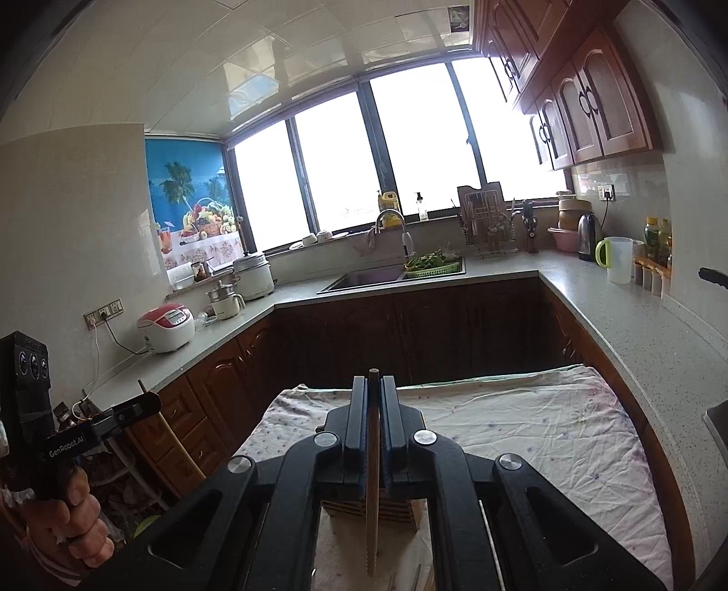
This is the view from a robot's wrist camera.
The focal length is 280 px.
<question>Which has the larger distance to the camera, the cloth-covered table at (523, 423) or the wooden utensil holder at (345, 508)?</question>
<answer>cloth-covered table</answer>
<question>Does point (513, 533) or point (325, 446) sit farther from the camera?</question>
<answer>point (325, 446)</answer>
<question>quick q: point (194, 137) farther from cam than point (478, 266)? (yes/no)</question>
<answer>Yes</answer>
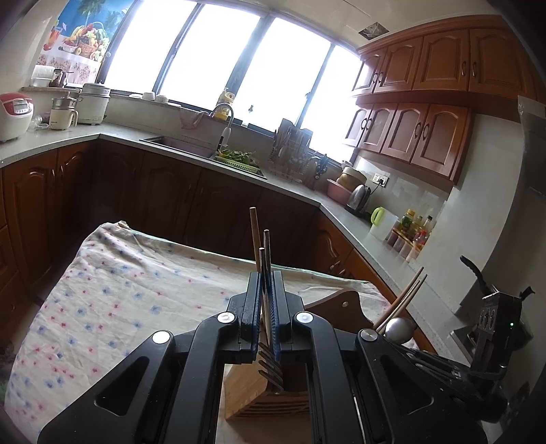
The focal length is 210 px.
<question>Which has the larger distance to the camera, the metal fork at (272, 365) or point (398, 194)?</question>
<answer>point (398, 194)</answer>
<question>Does point (133, 196) or point (91, 256) sit farther from the camera?</question>
<answer>point (133, 196)</answer>
<question>quick q: point (412, 239) farther from cam than point (190, 279)? (yes/no)</question>
<answer>Yes</answer>
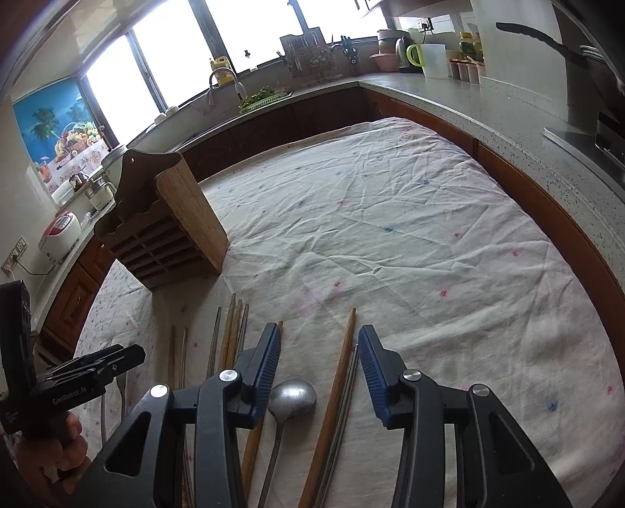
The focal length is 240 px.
<question>Which has the larger distance to the camera, the wooden chopstick at (336, 391) or the stone counter at (488, 106)?</question>
<answer>stone counter</answer>
<question>Does the spoon at (293, 395) or point (186, 237) sit farther from the camera?</question>
<answer>point (186, 237)</answer>
<question>quick q: point (359, 170) farther from cam than point (375, 108)? (yes/no)</question>
<answer>No</answer>
